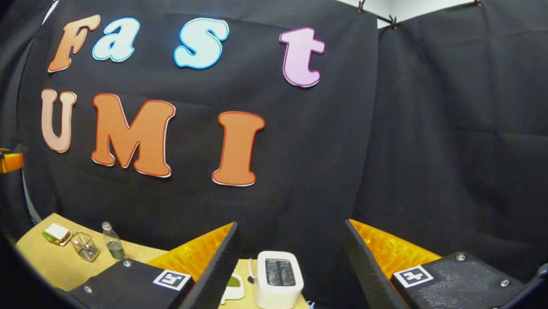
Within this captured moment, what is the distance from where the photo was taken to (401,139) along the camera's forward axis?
0.807 m

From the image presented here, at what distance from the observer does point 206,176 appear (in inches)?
31.15

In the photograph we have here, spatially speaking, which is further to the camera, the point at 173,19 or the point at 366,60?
the point at 366,60

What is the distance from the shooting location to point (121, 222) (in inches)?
29.54

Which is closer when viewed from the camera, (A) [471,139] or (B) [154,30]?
(A) [471,139]

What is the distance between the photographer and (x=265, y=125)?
787 mm

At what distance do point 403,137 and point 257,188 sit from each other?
0.649 m

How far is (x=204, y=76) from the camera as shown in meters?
0.707

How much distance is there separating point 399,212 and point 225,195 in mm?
699

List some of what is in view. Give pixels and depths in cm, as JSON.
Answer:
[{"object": "white toaster", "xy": [279, 279], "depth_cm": 52.7}]

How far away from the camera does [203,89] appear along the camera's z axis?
28.17 inches

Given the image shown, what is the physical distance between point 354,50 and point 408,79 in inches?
11.56

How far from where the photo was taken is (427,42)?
64.8cm

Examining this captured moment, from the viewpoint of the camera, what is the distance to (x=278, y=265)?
0.595 metres

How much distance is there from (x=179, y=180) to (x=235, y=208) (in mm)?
255

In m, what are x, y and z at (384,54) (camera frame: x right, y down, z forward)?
(0.573, -0.573, 0.897)

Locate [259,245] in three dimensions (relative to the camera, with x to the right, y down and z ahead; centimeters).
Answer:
(-6.9, 46.5, 89.4)

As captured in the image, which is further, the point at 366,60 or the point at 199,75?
the point at 366,60
